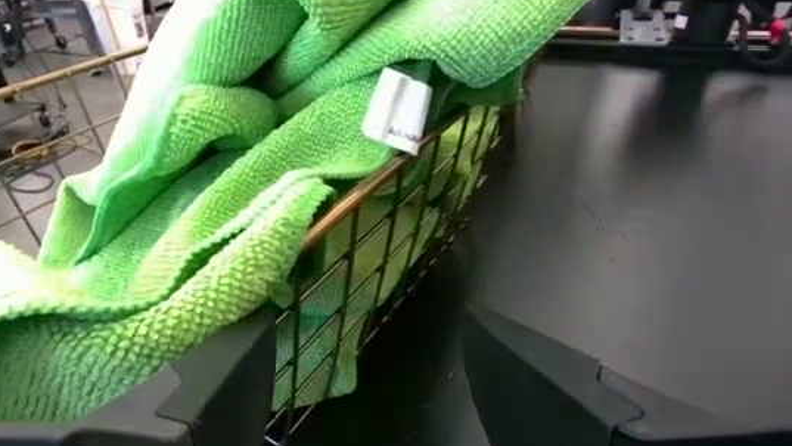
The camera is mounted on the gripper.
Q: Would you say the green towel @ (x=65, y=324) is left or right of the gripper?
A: left
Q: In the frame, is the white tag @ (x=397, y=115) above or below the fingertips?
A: above
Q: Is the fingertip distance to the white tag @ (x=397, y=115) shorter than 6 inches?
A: yes
